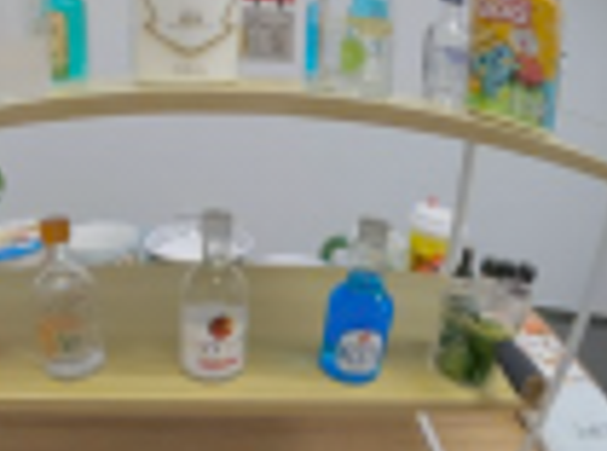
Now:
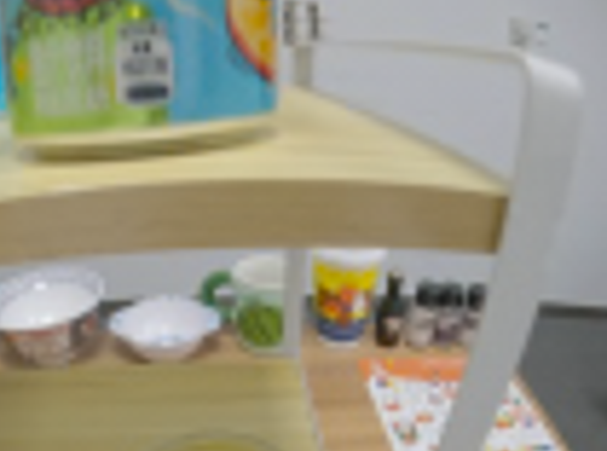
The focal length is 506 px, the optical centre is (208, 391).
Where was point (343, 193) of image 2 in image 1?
[589, 157]
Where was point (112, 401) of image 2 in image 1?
hidden
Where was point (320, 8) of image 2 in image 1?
hidden
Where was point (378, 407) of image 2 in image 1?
hidden
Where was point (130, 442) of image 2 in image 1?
hidden
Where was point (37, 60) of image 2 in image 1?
[515, 92]
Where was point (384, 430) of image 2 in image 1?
hidden
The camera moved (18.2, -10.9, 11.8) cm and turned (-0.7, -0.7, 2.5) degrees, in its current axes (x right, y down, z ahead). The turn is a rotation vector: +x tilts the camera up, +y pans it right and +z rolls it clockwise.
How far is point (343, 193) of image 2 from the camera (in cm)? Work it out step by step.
Match in image 1: (589, 157)
Lens distortion: too large to triangulate
Depth by eye ≈ 6.7 cm
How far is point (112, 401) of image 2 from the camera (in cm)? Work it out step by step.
Match in image 1: hidden, so can't triangulate
Depth by eye ≈ 29.6 cm
